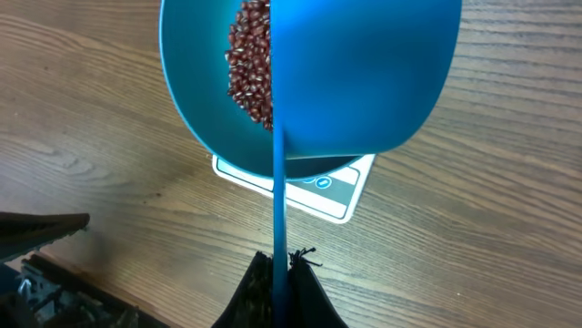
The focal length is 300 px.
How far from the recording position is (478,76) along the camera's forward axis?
0.230 m

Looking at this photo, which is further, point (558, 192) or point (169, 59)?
point (558, 192)

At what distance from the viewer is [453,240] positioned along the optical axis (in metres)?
0.267

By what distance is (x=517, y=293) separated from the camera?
10.22 inches

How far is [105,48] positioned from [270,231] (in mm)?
285

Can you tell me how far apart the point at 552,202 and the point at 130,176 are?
44.0cm

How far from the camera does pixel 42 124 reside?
1.347 feet

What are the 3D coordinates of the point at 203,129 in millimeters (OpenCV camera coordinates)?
(-61, -23, 212)

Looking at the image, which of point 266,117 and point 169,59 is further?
point 266,117

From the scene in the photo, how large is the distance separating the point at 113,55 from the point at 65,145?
0.525 feet

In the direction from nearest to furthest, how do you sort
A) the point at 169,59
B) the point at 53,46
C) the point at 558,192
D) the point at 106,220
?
the point at 169,59, the point at 558,192, the point at 53,46, the point at 106,220

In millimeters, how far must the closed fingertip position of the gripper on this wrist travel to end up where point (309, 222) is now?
218

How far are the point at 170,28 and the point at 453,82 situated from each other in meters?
0.219

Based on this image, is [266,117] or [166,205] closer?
[266,117]

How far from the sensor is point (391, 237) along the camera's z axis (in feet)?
0.934

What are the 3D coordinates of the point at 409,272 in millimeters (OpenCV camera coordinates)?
(119, 108, 288)

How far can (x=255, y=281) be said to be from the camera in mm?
72

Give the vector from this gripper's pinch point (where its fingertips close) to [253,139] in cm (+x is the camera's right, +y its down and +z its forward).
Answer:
(-2.7, -5.2, 13.6)

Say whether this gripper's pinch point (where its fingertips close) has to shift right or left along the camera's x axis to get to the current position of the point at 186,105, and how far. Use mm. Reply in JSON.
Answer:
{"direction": "left", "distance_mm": 72}

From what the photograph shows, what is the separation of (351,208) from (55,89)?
40.5cm

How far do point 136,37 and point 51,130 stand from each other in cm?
20.7

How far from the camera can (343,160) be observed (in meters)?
0.181

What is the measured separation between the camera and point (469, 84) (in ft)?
0.766

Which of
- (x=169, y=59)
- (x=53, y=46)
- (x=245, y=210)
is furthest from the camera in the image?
(x=53, y=46)

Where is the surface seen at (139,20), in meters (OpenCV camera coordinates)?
(-0.161, -0.154, 0.317)

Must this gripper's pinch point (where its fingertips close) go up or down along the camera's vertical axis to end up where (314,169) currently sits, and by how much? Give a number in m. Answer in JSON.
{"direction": "up", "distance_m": 0.031}

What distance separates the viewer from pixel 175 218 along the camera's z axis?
37.0 centimetres
